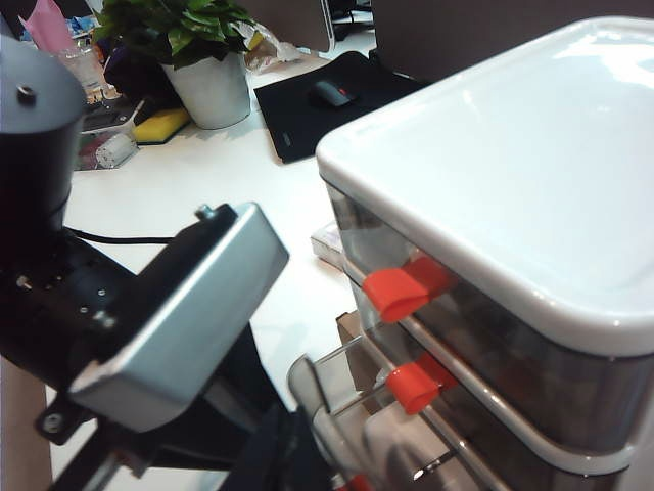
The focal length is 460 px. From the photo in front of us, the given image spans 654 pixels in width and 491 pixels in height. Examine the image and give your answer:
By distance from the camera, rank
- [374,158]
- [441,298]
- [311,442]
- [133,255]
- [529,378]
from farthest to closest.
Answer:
[133,255]
[374,158]
[441,298]
[529,378]
[311,442]

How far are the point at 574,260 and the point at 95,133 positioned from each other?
1021 mm

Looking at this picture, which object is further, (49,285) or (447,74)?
(447,74)

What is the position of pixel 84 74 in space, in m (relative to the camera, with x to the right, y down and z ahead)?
(-0.639, -0.436, 1.200)

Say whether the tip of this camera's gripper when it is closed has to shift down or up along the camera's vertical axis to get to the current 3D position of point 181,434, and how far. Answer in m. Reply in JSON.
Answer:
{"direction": "down", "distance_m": 0.040}

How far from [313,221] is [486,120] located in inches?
17.28

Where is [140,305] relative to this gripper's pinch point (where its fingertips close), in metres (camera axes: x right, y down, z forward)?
(-0.043, -0.021, 0.029)

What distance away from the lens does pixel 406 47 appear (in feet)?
2.829

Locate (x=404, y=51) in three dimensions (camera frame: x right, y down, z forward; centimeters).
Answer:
(13.4, -36.1, 87.6)

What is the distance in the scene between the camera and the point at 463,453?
175 mm

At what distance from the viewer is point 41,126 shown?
0.535 ft

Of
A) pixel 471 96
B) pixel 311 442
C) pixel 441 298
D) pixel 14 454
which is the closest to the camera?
pixel 311 442

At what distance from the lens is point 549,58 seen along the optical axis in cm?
19.7

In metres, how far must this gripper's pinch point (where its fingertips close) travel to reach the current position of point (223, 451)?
0.120

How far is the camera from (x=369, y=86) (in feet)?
2.923

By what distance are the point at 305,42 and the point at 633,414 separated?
4.123 feet

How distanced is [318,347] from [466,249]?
328 millimetres

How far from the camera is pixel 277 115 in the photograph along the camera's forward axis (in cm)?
87.4

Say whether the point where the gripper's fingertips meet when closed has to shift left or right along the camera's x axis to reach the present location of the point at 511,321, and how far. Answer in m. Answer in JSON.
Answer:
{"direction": "right", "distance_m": 0.052}

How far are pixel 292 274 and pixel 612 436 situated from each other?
423 millimetres

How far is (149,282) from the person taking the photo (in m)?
0.131

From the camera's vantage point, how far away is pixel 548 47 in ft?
0.676

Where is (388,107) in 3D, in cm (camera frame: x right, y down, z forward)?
(2.2, -5.5, 18.7)

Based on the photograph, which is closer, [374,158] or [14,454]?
[374,158]

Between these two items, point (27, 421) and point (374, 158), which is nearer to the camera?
point (374, 158)

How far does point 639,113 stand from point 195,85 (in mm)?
850

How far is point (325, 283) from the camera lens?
1.627ft
